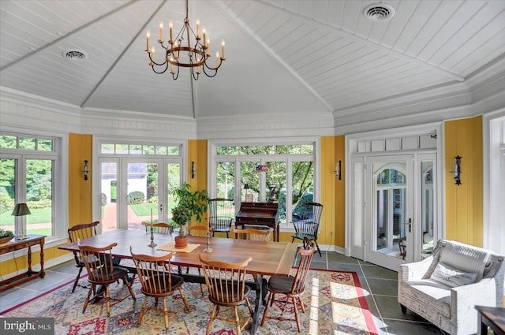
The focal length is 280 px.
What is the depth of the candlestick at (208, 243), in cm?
354.1
